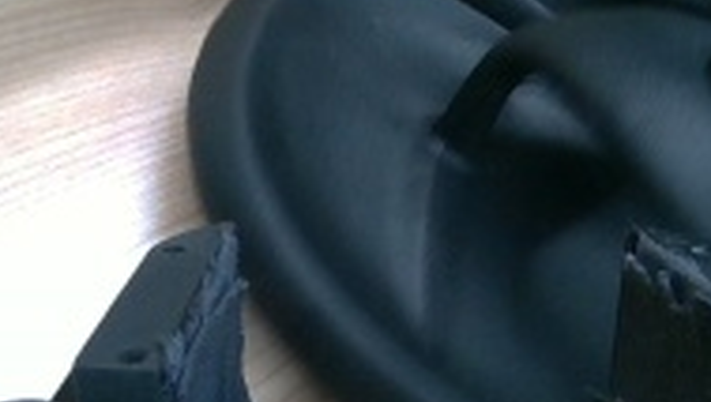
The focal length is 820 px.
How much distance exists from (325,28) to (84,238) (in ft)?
0.233

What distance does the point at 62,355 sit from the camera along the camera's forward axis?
153 mm

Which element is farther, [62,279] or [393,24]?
[393,24]

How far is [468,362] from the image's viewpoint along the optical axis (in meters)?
0.163

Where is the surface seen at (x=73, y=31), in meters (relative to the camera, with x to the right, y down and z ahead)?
(-0.063, -0.038, 0.186)

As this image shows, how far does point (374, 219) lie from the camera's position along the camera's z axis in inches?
6.73

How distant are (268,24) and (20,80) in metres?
0.054

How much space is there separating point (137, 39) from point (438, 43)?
0.229ft

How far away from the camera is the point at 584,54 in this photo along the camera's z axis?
165mm

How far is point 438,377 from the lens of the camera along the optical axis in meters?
0.160

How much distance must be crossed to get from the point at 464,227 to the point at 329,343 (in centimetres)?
4.0

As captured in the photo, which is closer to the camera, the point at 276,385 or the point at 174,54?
the point at 276,385

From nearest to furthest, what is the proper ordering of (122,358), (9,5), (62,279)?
(122,358)
(62,279)
(9,5)

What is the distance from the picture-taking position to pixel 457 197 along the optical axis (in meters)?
0.180

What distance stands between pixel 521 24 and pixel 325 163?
8.1 centimetres

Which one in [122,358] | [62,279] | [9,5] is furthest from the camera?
[9,5]

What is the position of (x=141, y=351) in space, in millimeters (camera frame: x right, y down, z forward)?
(-20, 14, 75)

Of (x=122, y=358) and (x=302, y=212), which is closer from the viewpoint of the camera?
(x=122, y=358)

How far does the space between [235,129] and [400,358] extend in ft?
0.189

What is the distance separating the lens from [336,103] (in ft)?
0.595

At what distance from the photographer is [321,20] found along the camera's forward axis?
0.189 meters

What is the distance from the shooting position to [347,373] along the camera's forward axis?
0.524ft

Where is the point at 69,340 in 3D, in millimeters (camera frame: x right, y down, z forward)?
(-55, 27, 155)
